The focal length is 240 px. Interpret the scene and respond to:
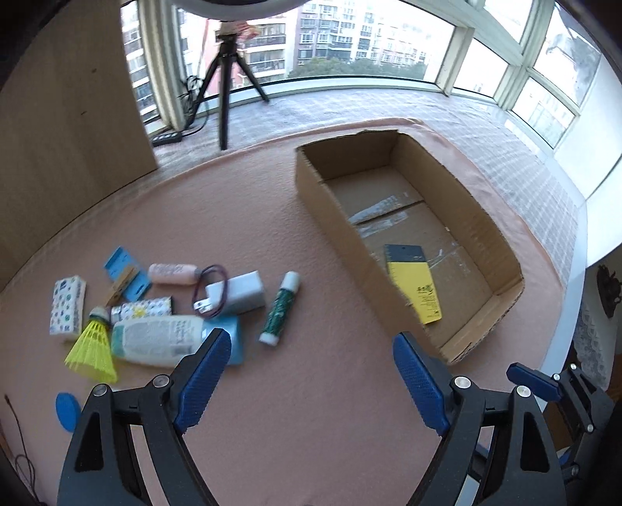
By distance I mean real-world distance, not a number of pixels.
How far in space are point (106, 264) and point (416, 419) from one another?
1.250ft

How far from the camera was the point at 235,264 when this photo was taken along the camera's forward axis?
237 mm

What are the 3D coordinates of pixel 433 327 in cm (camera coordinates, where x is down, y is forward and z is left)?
(6.4, 21.8, -12.4)

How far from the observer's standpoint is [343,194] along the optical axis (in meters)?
0.29

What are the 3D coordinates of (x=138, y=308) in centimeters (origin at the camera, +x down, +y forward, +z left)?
(4.3, 19.3, 17.6)

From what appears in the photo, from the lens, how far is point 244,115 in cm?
38.4

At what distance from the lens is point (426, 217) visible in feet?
0.94

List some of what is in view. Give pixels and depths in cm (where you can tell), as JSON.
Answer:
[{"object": "open cardboard box", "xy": [488, 238], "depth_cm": 23.1}, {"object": "white lotion bottle", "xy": [156, 343], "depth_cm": 16.7}, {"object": "tissue pack", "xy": [68, 306]}, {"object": "wooden panel", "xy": [66, 105]}, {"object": "green glue stick", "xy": [280, 308], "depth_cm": 20.7}, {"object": "blue cap", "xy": [66, 411]}]

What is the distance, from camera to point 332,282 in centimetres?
23.7

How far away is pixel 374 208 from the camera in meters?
0.28

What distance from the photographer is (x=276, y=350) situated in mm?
203

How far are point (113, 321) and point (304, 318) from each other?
20.6 cm

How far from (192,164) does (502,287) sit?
0.46 metres

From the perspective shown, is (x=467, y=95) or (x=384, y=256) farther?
(x=467, y=95)

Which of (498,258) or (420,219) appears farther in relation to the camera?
(420,219)

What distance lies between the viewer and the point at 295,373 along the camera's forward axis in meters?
0.19

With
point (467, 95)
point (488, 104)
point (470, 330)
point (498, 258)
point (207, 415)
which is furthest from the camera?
point (488, 104)

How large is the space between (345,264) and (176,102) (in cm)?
40.1
